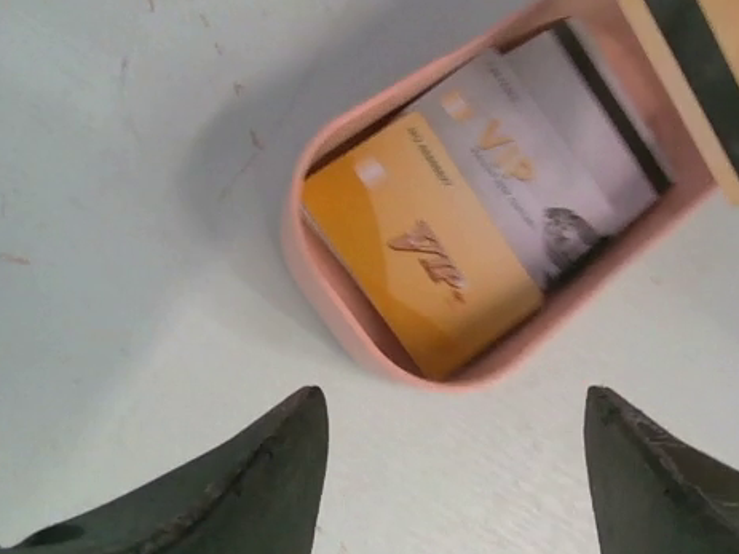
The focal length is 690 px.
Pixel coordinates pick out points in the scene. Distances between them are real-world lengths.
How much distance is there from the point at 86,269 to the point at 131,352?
3.1 cm

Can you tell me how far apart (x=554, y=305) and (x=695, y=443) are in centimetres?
11.0

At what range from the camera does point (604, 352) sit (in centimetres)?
28.5

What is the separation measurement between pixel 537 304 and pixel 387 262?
0.058 meters

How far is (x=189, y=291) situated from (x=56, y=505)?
79mm

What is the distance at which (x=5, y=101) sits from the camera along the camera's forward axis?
241 mm

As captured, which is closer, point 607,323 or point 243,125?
point 243,125

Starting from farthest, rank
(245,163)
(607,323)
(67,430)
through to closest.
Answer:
(607,323) > (245,163) > (67,430)

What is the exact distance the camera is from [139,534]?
2.91 inches

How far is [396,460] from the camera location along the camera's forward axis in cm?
25.5

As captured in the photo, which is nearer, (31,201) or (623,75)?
(31,201)

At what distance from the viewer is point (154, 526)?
7.7cm

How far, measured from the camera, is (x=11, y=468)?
22.5 cm

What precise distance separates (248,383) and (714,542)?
0.197 meters

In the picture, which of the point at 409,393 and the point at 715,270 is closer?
the point at 409,393

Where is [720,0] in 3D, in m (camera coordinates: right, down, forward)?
(0.099, -0.078, 0.186)

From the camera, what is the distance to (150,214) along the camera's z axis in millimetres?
247

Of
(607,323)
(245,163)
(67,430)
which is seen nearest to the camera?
(67,430)

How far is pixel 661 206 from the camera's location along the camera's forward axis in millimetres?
275

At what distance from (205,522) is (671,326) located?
267mm

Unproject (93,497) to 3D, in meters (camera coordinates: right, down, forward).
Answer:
(-0.087, 0.071, 0.229)

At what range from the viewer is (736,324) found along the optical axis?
306 mm

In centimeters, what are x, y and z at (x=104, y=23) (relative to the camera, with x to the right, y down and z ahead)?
(-8.9, -8.6, 25.3)
